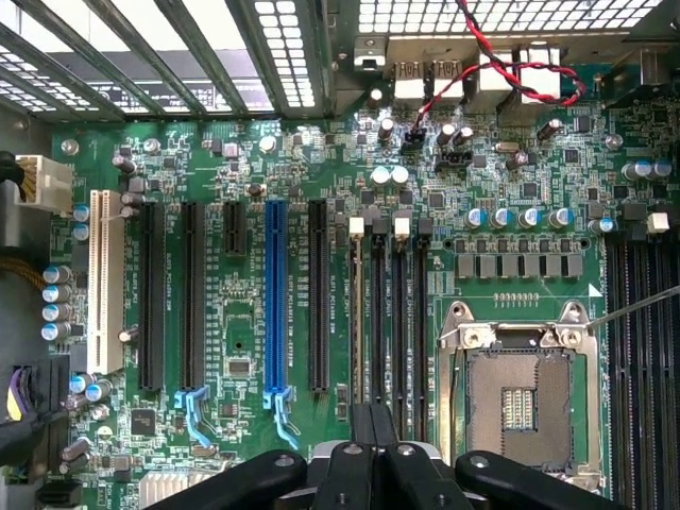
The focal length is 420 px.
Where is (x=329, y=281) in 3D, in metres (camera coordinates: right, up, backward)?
(-0.005, -0.010, -0.206)

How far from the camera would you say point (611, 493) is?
7.79 inches

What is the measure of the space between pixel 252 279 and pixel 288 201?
4.3 cm

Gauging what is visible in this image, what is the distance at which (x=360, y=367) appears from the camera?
180 millimetres

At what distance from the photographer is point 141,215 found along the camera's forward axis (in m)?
0.201

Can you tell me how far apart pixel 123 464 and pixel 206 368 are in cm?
6.1

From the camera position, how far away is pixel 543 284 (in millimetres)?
204

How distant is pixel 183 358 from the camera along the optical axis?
0.200m

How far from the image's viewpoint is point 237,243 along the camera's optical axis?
0.200m

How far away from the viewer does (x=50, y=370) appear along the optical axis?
0.194 metres

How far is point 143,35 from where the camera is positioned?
0.139 meters

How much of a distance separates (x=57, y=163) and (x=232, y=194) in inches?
3.29

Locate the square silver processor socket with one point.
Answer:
(521, 404)

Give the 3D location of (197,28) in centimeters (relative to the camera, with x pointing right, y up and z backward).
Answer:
(-4.6, 7.6, -13.5)

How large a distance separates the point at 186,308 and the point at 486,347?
146 mm
